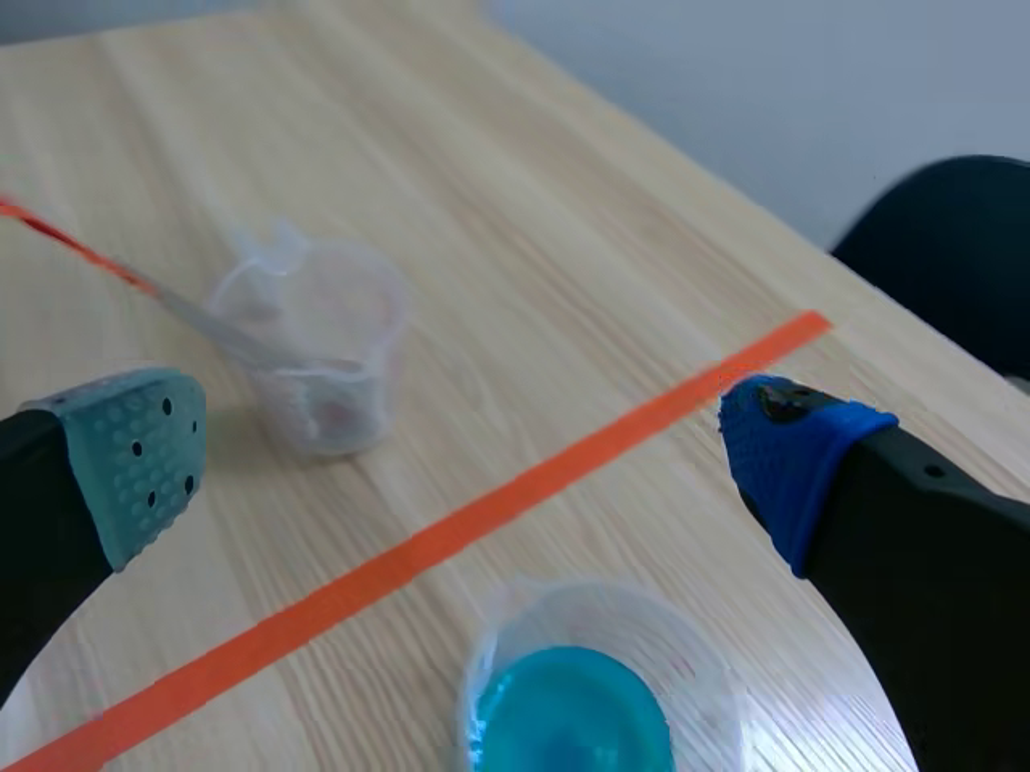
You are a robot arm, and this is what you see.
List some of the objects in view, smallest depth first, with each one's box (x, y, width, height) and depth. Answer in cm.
clear plastic measuring cup: [457, 582, 285, 190], 26.4 cm
orange tape strip: [5, 312, 825, 460], 27.2 cm
clear plastic measuring cup: [208, 222, 199, 233], 35.3 cm
black chair: [832, 156, 198, 224], 49.8 cm

